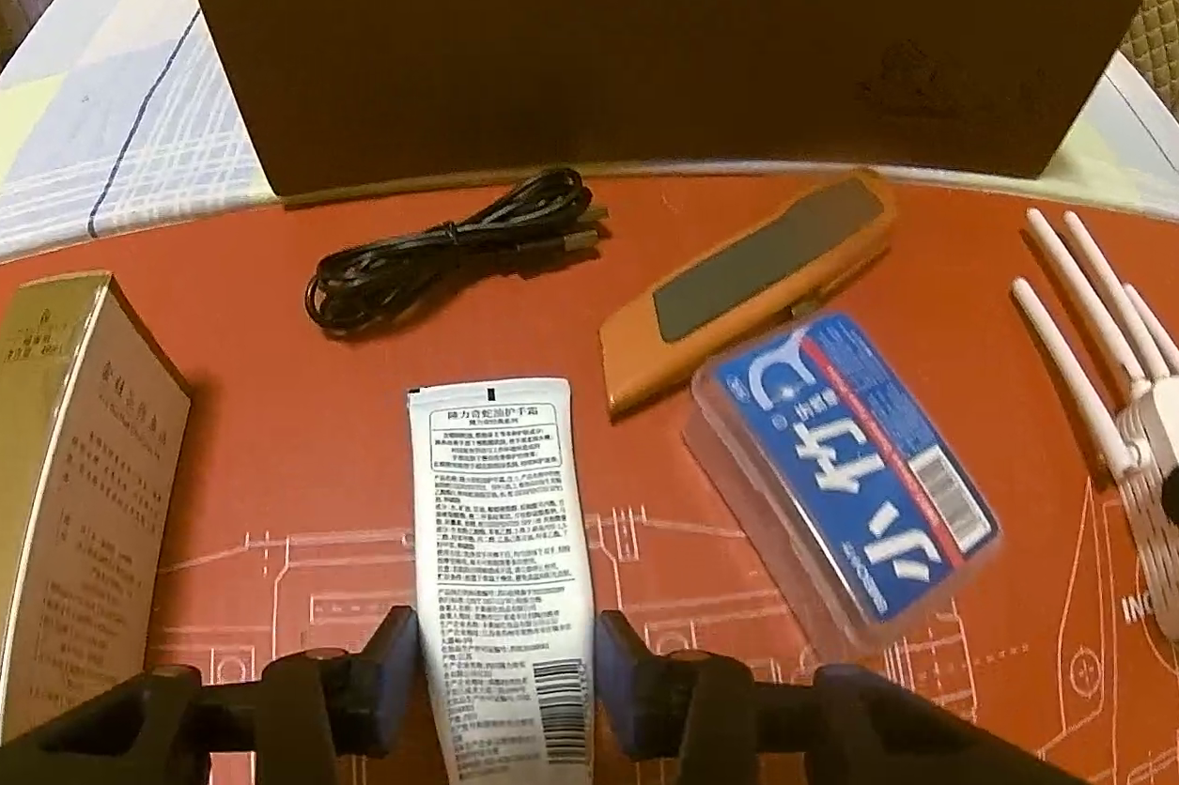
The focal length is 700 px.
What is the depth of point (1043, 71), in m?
0.18
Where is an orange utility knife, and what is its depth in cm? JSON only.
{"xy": [751, 292], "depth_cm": 19.5}
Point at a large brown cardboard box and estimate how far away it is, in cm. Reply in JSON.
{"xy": [646, 18], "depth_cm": 17.8}
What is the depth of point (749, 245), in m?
0.20
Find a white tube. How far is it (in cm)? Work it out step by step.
Position in the image: (497, 554)
Edges: (416, 602), (593, 594)
Apparent span = √((593 − 416)² + (602 − 594)²) = 177 px
Physical span ≈ 4.0 cm
Distance from the camera = focal length × physical span / apparent span = 700 × 4.0 / 177 = 15.8 cm
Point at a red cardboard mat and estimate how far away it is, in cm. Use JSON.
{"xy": [263, 442], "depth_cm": 19.7}
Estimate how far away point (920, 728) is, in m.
0.07
